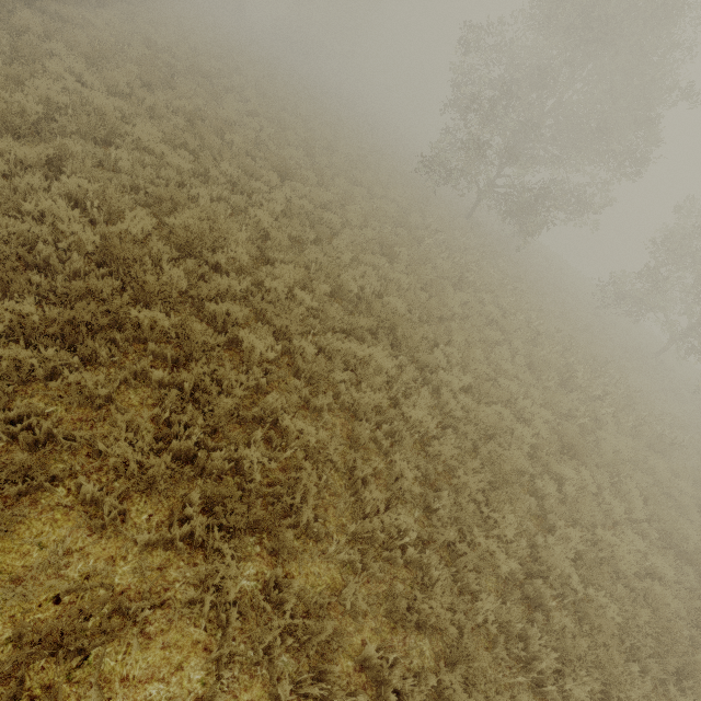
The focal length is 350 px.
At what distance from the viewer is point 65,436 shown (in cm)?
365

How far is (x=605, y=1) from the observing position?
49.1 ft

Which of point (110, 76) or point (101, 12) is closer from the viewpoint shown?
point (110, 76)

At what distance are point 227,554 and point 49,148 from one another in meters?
7.24

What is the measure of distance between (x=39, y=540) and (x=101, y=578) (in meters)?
0.62

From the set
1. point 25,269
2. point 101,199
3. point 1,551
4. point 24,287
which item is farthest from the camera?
point 101,199

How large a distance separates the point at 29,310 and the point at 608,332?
24737mm

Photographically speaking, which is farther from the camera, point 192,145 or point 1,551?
point 192,145

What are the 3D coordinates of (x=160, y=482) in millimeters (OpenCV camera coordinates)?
(-1862, 1293, 3434)

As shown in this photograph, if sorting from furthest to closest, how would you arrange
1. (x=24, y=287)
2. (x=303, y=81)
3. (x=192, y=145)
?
(x=303, y=81) > (x=192, y=145) > (x=24, y=287)

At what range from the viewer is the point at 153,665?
9.50ft

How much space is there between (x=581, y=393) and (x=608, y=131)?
15.8m

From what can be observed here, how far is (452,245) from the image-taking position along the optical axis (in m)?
17.6

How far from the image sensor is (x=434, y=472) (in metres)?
5.68

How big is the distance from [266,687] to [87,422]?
10.5ft

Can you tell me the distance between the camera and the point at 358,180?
16.2 m

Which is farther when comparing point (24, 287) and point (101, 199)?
point (101, 199)

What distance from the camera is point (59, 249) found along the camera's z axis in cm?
494

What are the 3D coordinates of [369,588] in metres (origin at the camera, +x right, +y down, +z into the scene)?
(0.23, 2.84, 4.17)

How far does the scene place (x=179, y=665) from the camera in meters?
2.96

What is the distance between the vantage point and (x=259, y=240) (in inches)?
326

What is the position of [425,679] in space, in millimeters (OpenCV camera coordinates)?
(776, 3402, 3623)
